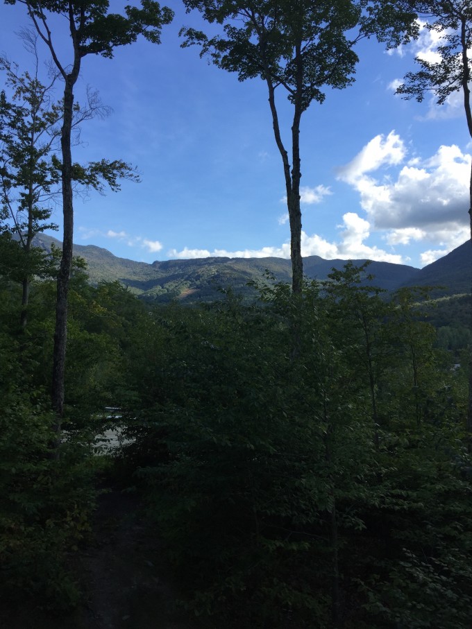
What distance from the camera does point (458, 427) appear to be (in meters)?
8.66

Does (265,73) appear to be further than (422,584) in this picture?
Yes

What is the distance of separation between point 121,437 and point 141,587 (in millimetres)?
4720

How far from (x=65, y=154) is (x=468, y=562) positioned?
42.1 feet

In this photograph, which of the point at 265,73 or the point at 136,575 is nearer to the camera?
the point at 136,575

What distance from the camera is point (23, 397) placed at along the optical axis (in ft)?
25.4

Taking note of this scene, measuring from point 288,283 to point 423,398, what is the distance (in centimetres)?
384

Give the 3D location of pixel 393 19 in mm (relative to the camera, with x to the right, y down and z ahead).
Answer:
(5315, -9973, 13102)

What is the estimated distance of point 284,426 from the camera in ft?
19.6

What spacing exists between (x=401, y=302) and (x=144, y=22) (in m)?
11.5

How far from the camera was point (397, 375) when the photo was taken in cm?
1364

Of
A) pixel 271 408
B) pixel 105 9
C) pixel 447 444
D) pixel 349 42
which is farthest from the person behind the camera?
pixel 349 42

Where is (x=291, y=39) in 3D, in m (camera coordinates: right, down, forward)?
(1.89, -9.42, 13.25)

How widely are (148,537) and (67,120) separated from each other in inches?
447

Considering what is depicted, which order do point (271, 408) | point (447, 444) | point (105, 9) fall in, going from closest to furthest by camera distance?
point (271, 408) → point (447, 444) → point (105, 9)

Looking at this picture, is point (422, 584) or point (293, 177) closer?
point (422, 584)

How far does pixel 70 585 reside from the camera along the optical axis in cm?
618

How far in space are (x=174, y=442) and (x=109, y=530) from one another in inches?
177

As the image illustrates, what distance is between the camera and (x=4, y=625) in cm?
566

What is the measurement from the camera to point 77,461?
8.73m

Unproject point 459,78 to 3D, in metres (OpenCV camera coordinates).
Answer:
(7.32, -7.72, 12.67)

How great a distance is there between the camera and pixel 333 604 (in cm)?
620

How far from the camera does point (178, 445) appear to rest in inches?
255
